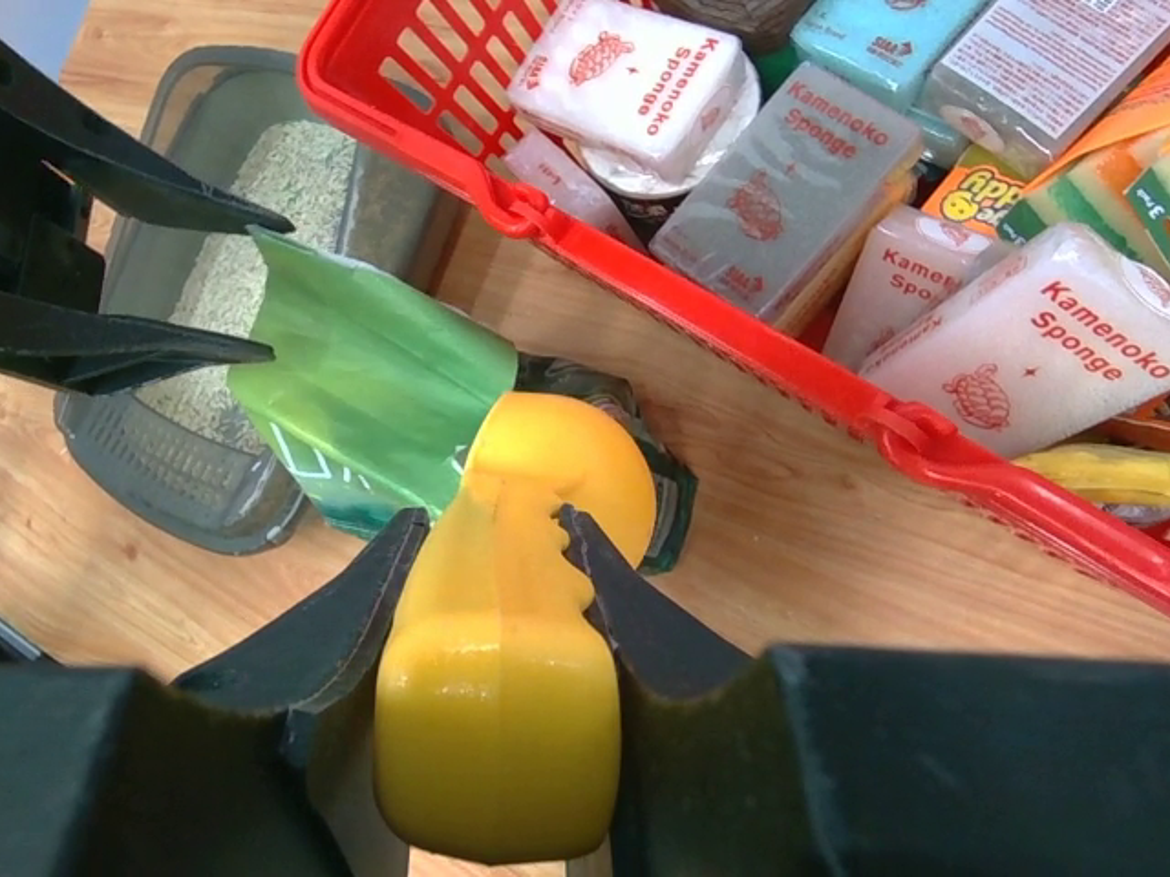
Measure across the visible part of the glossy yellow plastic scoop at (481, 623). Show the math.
True size ≈ 2.3 cm
Edge pixels: (397, 612), (602, 640)
Size in pixels = √((602 - 397)² + (640 - 612)²) = 207 px
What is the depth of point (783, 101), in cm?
37.2
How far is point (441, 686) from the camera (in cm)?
7.8
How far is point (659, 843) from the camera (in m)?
0.062
